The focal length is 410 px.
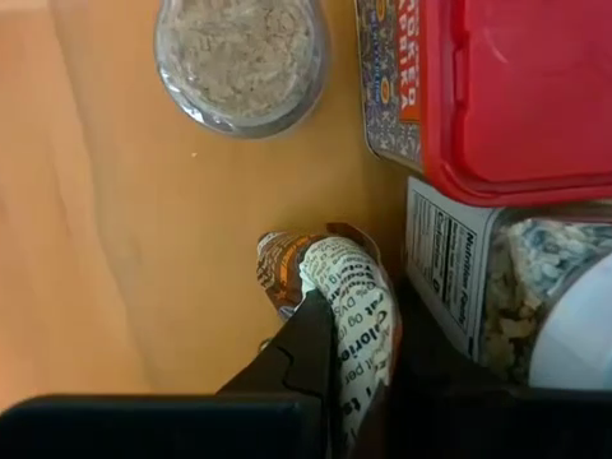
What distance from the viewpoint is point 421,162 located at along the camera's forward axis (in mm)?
75

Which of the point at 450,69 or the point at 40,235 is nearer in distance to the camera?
the point at 450,69

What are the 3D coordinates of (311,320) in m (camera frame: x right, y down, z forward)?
(0.001, 0.019, 0.084)

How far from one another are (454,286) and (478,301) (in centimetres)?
1.2

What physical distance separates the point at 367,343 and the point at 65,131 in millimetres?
129

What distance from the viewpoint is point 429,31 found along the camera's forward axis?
6.6cm

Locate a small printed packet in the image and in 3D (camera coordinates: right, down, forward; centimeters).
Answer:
[351,313], at (0.9, 1.7, 8.3)

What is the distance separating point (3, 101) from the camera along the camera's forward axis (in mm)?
140

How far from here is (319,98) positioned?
0.139 meters

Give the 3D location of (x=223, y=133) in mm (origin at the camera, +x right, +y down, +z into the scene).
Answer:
(-28, -33, 141)

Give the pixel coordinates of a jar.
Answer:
[242, 58]

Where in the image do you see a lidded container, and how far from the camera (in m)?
[552,89], 0.063 m

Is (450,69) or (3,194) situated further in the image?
(3,194)

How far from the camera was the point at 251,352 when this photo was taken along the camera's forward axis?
16.7 centimetres

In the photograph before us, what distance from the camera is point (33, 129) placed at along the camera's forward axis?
14.3cm

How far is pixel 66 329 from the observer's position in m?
0.163

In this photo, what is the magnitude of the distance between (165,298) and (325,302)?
8.8 centimetres

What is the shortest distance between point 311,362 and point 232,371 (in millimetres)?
113

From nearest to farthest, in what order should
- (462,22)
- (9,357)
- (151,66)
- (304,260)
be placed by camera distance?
1. (462,22)
2. (304,260)
3. (151,66)
4. (9,357)

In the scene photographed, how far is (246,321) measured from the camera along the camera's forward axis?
16.3 cm
